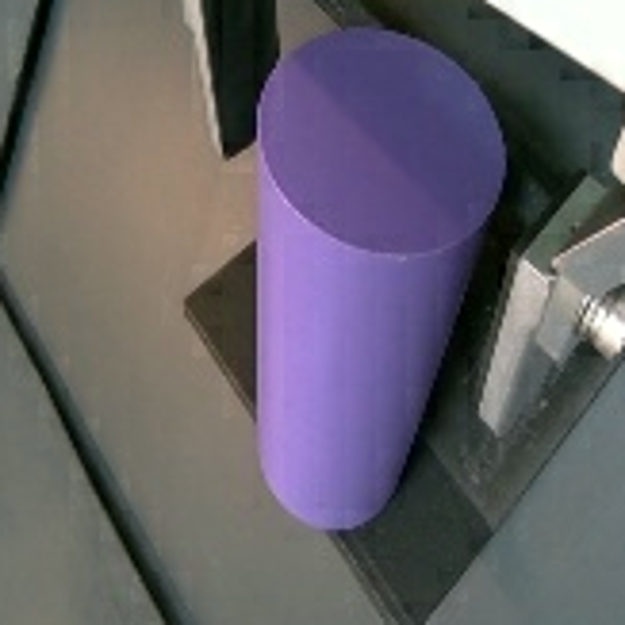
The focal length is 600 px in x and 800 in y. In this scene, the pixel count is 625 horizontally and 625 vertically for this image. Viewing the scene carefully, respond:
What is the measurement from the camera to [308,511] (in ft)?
0.585

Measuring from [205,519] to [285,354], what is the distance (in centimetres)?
16.0

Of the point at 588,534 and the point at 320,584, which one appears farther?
the point at 320,584

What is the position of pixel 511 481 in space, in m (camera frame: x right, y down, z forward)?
(0.064, 0.040, 0.187)

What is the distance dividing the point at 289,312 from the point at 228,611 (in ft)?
0.593

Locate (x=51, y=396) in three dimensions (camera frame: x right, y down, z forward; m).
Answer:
(-0.148, 0.036, 0.343)

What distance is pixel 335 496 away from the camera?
169 millimetres

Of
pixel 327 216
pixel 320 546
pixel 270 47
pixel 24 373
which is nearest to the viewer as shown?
pixel 327 216

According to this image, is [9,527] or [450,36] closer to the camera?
[450,36]

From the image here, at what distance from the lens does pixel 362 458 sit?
0.155m

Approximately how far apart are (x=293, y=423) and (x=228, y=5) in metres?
0.078

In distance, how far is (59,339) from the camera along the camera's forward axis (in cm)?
33.5

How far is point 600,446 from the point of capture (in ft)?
0.581

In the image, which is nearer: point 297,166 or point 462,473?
point 297,166

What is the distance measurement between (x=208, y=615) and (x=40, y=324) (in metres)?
0.161

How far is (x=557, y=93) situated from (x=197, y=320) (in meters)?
0.133

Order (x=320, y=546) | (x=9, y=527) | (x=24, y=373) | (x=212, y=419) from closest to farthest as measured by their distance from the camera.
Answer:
(x=320, y=546) → (x=212, y=419) → (x=9, y=527) → (x=24, y=373)

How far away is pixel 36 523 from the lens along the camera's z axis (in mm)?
305

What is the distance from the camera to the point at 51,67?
323 millimetres

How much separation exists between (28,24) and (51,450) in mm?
167

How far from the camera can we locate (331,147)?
117 millimetres

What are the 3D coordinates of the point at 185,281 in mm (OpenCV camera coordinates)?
(-57, -10, 276)

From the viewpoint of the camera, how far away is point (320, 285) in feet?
0.381
